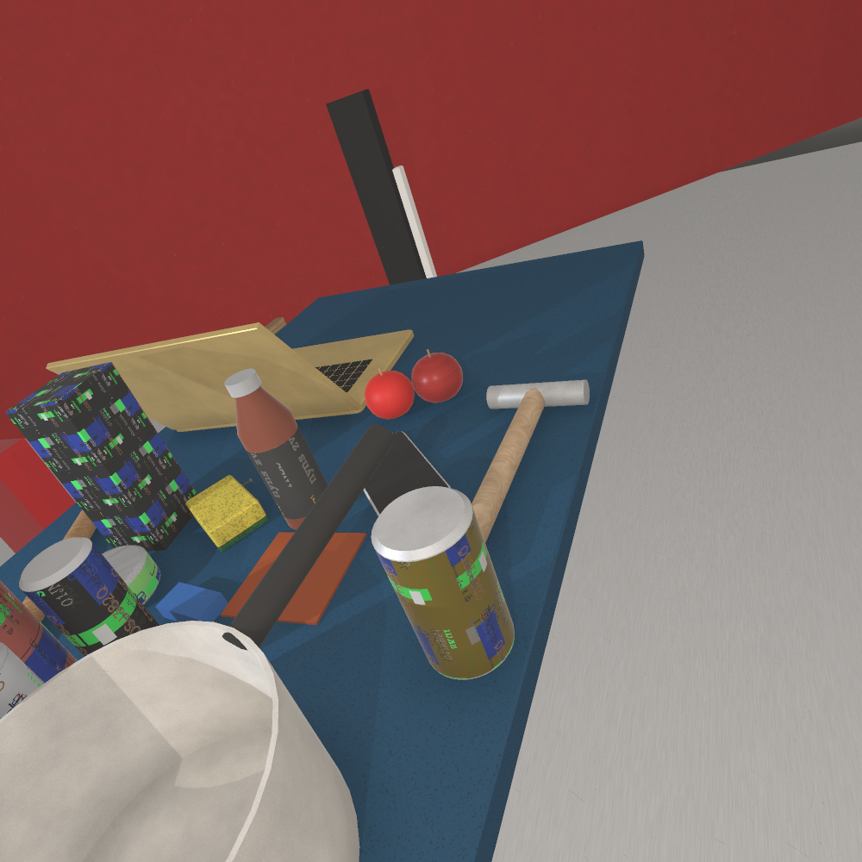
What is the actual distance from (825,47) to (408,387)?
486.0cm

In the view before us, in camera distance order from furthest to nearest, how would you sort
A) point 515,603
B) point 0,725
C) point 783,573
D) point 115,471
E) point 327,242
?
point 327,242, point 783,573, point 115,471, point 515,603, point 0,725

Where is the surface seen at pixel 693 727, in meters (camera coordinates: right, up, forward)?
(0.519, -0.585, 1.172)

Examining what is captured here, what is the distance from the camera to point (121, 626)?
1.488ft

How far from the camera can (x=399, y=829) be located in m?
0.336

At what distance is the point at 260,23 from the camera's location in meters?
3.206

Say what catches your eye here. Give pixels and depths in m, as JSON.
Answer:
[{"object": "can", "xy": [84, 595], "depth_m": 0.430}, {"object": "sponge", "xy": [227, 512], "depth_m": 0.621}]

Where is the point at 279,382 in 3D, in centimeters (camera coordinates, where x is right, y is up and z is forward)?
(-18.3, 5.9, 71.9)

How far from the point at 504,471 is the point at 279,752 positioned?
325 millimetres

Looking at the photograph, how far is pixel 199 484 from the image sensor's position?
2.476ft

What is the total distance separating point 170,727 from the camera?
0.402 meters

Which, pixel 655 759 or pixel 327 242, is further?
pixel 327 242

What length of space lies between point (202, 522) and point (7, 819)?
0.308 meters

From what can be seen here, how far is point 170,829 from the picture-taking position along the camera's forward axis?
0.373m

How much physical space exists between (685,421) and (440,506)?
5.949 ft

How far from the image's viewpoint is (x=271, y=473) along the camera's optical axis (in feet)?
1.861

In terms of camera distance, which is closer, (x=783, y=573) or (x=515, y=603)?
(x=515, y=603)

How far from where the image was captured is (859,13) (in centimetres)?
389.0
